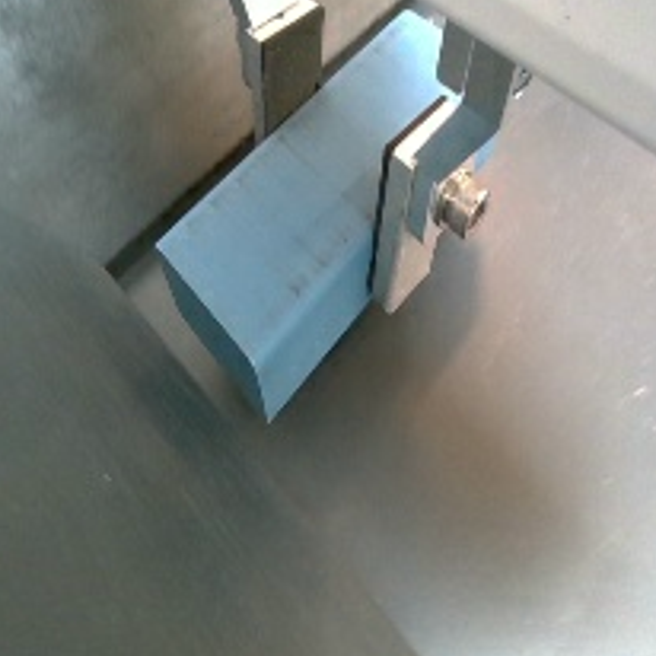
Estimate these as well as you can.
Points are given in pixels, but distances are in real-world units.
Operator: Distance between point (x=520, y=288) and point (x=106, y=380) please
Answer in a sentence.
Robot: Point (x=106, y=380) lies at a distance from point (x=520, y=288) of about 12.5 cm.
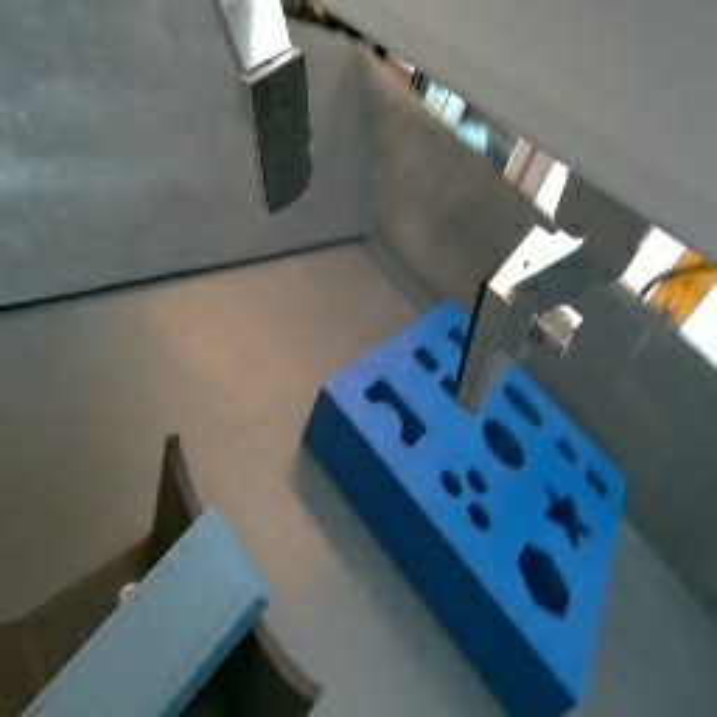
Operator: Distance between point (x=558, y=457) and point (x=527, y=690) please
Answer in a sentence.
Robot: Point (x=527, y=690) lies at a distance from point (x=558, y=457) of about 17.4 cm.
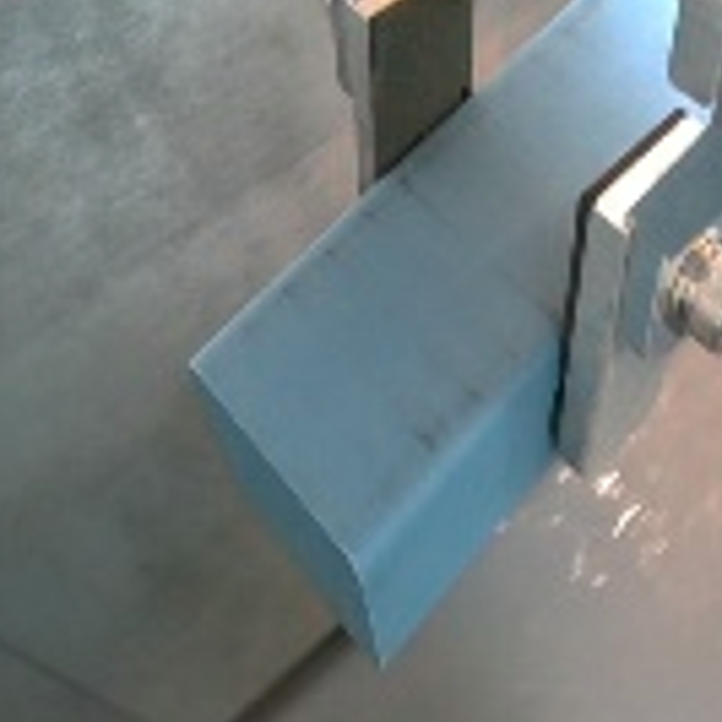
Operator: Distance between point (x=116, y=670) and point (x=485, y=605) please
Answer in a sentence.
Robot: Point (x=485, y=605) lies at a distance from point (x=116, y=670) of about 13.4 cm.
